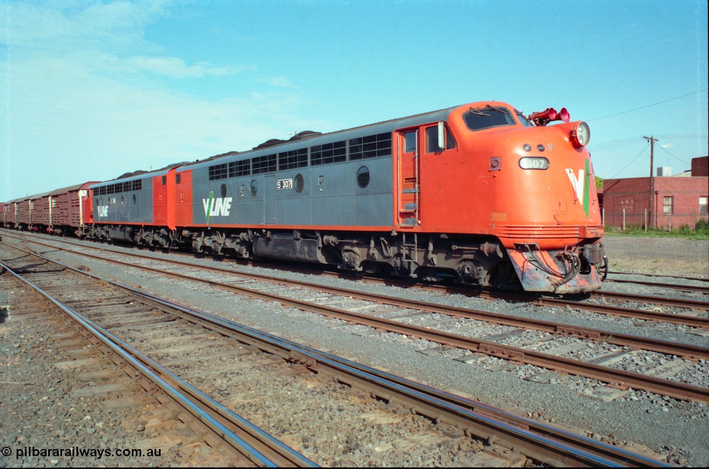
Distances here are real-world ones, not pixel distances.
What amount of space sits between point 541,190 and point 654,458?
590 cm

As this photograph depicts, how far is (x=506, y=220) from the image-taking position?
8.59 meters

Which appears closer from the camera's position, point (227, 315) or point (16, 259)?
point (227, 315)

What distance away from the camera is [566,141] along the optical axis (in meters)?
9.06

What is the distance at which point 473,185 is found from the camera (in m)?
9.09

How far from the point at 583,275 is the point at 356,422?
6.69 meters

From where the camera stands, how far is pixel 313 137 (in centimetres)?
1351

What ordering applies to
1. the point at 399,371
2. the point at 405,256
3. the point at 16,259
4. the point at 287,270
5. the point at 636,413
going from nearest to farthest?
the point at 636,413 → the point at 399,371 → the point at 405,256 → the point at 287,270 → the point at 16,259

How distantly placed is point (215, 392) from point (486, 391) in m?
2.62

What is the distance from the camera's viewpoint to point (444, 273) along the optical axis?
12297mm

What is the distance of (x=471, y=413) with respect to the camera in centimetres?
375

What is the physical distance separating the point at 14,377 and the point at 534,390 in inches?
216

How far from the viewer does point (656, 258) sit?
18688mm

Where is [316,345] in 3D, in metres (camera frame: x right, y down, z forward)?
(-0.50, 1.45, 6.34)

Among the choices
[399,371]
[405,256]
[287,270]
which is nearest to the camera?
[399,371]

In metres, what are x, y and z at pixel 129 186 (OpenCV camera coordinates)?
(-11.67, -2.48, 25.16)

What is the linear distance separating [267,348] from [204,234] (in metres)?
13.9

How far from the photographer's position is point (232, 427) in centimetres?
376

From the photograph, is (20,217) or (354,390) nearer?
(354,390)

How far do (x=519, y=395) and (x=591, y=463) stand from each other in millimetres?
1571

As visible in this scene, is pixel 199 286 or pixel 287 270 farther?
pixel 287 270

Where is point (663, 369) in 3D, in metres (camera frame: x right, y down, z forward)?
(3.41, 1.49, 5.36)

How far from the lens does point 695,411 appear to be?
4227mm
